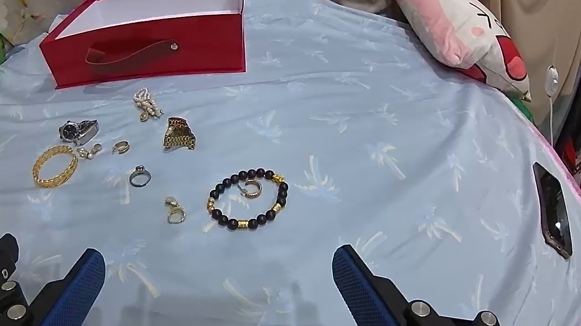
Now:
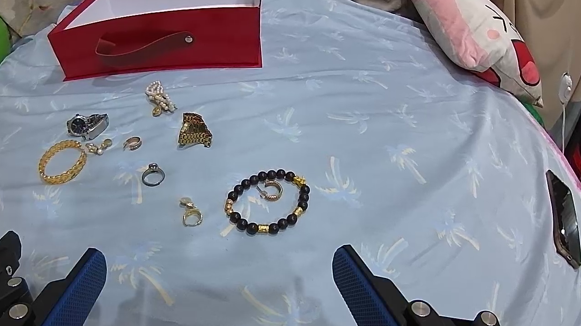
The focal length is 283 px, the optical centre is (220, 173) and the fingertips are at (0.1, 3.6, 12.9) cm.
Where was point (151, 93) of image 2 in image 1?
[138, 100]
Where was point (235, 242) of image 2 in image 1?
[216, 238]
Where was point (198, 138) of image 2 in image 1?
[182, 141]
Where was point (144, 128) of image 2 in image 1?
[132, 133]
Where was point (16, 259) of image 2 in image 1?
[12, 262]
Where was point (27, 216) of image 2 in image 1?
[23, 218]
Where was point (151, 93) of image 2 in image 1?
[139, 100]
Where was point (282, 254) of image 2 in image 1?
[261, 247]
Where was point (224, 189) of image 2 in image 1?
[207, 188]
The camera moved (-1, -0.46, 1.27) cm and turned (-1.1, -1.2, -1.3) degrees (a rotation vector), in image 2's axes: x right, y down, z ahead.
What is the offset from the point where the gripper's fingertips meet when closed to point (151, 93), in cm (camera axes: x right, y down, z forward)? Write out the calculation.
Same point in image 1: (138, 100)
Lens distortion: small
Without the rotation = (138, 100) rotated by (1.1, 1.2, 1.3) degrees = (146, 93)
Shift in x = 146 - 151 = -5 px, too small to triangulate
Estimated depth ~ 32.5 cm
Right of the camera ~ -8.3 cm
Down from the camera ~ -9.6 cm
Offset = (right, down, depth) - fingertips = (-8.3, -9.6, 32.5) - (0.1, 3.6, 12.9) = (-8.4, -13.2, 19.6) cm
If I closed now, would that point be between the fingertips? no
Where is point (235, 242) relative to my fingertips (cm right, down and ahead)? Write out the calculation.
Same point in image 1: (216, 238)
Lens distortion: too large to triangulate
Estimated depth ~ 19.8 cm
Right of the camera ~ 1.1 cm
Down from the camera ~ 5.0 cm
Offset = (right, down, depth) - fingertips = (1.1, 5.0, 19.8) - (0.1, 3.6, 12.9) = (1.0, 1.4, 6.9) cm
If I closed now, would that point be between the fingertips? no
